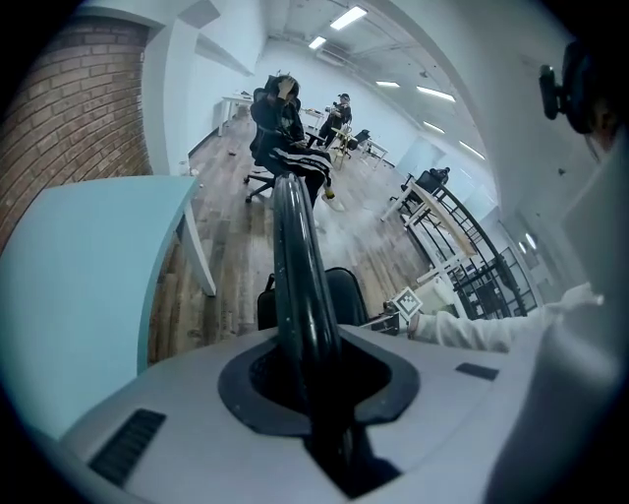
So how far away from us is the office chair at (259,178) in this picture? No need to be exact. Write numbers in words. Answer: one hundred fifty-four centimetres
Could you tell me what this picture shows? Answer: It is a fisheye view of a bright office-like room with a wood-look floor, a brick wall, a pale blue table, a person sitting in a chair with a hand to their face, another person farther back, and a grey device with a black upright part in the foreground.
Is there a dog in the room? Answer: No, there is no dog to be seen in the room.
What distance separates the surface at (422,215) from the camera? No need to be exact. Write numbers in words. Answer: two hundred fifty-one centimetres
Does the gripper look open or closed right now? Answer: The gripper looks closed, with its black jaw parts together as one upright shape.
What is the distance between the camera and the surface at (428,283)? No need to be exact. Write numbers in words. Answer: one hundred thirty centimetres
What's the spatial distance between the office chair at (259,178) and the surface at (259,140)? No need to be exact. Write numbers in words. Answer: fifty centimetres
